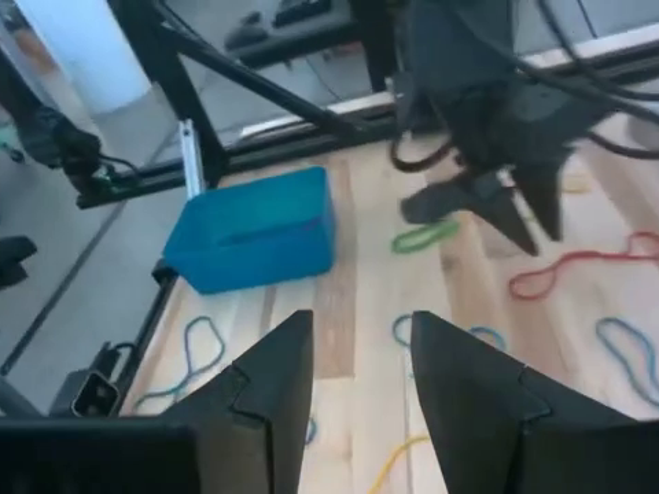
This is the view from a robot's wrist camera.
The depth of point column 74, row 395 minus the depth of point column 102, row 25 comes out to -304.0 cm.
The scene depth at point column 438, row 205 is 33.6 cm.
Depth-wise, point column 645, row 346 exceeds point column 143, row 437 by 29.9 cm.
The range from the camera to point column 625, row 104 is 36.9 cm.
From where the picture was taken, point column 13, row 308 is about 216.2 cm away.
